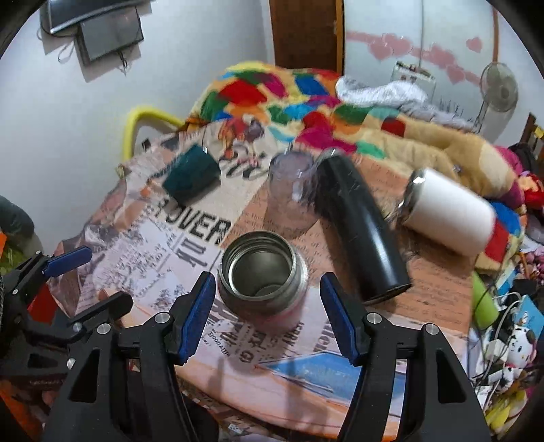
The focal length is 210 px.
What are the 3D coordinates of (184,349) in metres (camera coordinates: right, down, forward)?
(-0.029, 0.045, 0.062)

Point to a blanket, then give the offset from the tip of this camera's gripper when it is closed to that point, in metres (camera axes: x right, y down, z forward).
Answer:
[306,102], offset (0.159, -0.518, 0.584)

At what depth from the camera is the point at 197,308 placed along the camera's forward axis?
83 mm

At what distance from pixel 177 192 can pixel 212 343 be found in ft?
0.723

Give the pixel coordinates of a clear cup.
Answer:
(289, 196)

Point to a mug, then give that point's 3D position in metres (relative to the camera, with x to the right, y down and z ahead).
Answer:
(190, 176), at (-0.115, -0.074, 0.300)

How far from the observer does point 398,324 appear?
0.596ft

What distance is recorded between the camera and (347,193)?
8.91 inches

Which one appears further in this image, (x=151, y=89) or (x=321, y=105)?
(x=151, y=89)

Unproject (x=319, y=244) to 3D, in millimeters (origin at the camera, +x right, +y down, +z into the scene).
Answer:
(67, 24, 256)

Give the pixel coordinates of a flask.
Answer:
[263, 272]

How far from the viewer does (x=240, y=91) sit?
2.058 feet

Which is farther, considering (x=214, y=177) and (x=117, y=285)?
(x=214, y=177)

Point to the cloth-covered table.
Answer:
(441, 292)

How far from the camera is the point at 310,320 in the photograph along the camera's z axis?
0.205m

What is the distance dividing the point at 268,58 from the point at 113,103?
2.188 meters

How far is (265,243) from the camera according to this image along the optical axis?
0.421ft

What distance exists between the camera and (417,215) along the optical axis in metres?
0.204

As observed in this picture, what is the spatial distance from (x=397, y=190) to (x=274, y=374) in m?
0.386

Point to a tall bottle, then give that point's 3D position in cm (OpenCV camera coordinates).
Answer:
[360,227], at (9.6, 0.3, 19.9)

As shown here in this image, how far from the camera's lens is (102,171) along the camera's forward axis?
944 mm

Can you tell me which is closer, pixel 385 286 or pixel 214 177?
pixel 385 286
